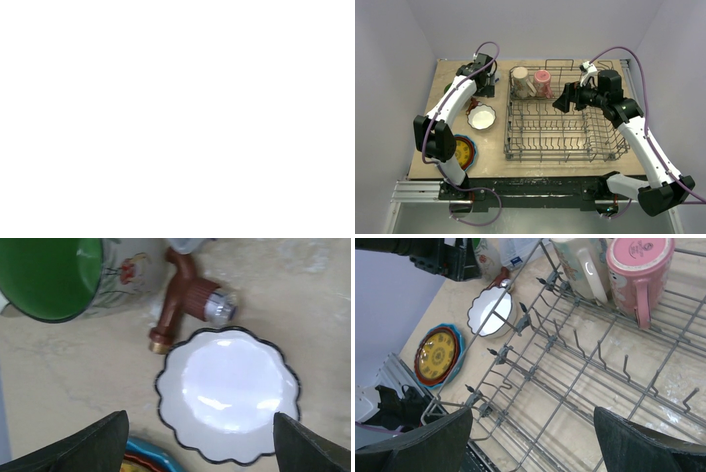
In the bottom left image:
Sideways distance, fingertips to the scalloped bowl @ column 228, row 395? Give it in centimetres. My estimate is 2.3 centimetres to the right.
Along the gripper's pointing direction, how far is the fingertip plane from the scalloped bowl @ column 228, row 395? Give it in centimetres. 10.4 centimetres ahead.
